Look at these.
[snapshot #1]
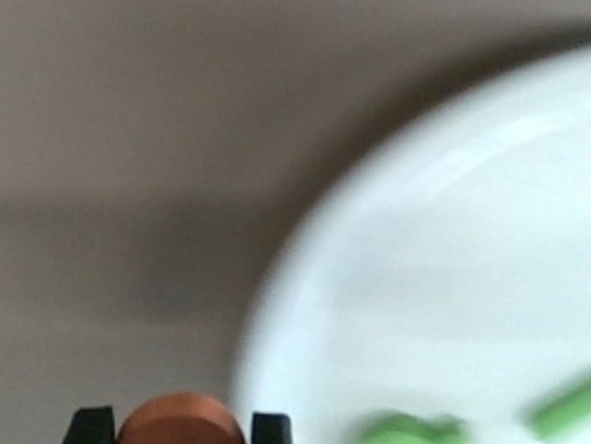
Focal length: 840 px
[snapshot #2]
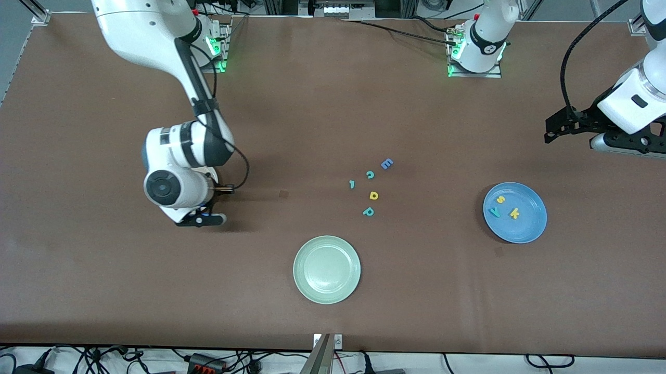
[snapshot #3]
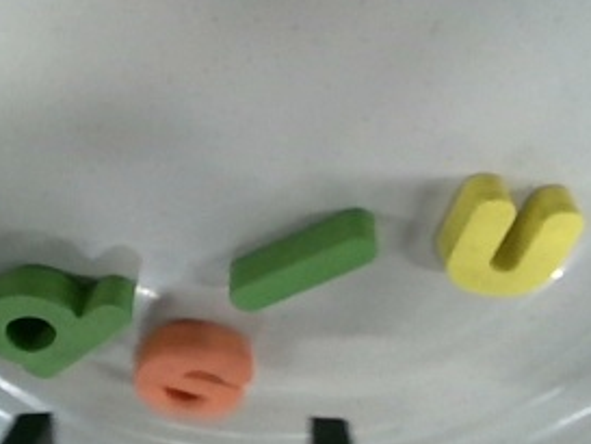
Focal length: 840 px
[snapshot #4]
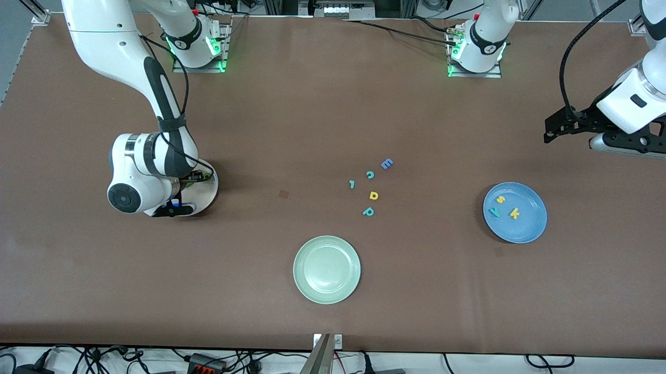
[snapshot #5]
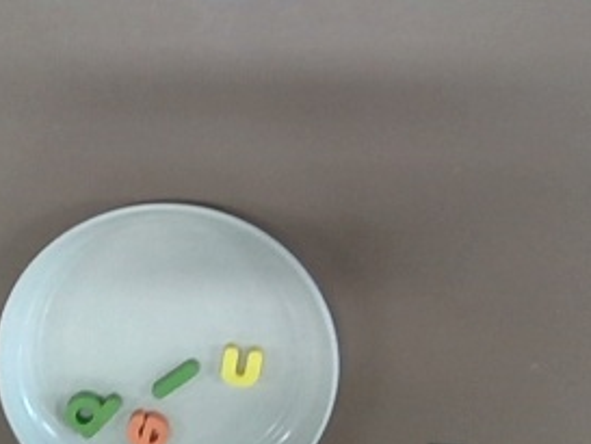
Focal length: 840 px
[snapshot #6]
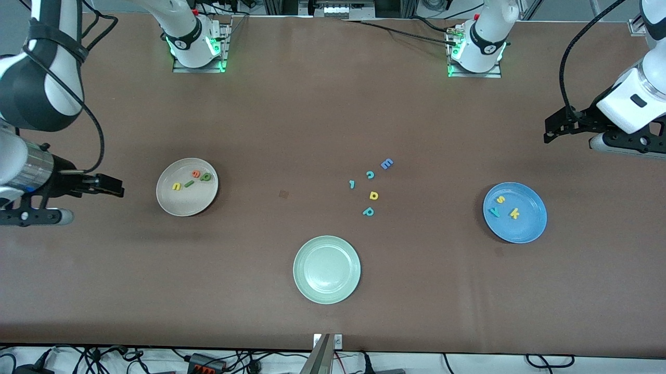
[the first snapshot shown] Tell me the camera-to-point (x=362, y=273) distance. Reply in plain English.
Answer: Looks like 8.9 inches.
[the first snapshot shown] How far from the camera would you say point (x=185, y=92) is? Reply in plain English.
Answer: Looks like 8.0 inches.
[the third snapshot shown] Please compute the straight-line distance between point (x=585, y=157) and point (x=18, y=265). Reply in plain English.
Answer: Somewhere around 4.5 inches.
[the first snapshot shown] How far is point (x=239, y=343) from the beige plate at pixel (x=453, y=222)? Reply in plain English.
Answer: They're about 2.7 inches apart.
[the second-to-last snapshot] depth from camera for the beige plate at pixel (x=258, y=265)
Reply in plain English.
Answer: 19.6 inches or so.
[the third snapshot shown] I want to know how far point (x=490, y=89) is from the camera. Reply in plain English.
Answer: It's 5.9 inches away.
